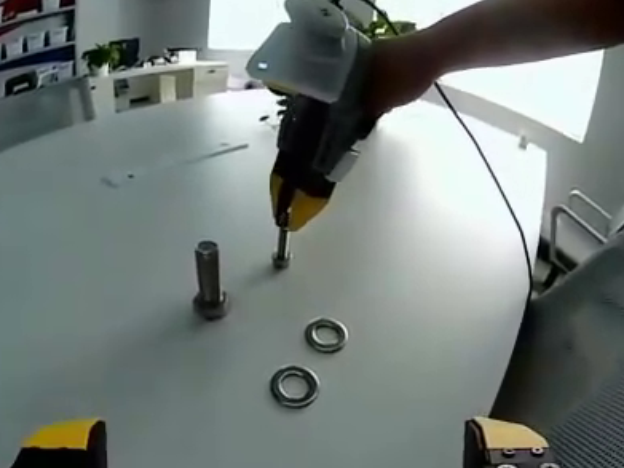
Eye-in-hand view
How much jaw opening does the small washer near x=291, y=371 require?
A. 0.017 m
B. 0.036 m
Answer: B.
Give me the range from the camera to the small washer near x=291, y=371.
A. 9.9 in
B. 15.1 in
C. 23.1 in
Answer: A.
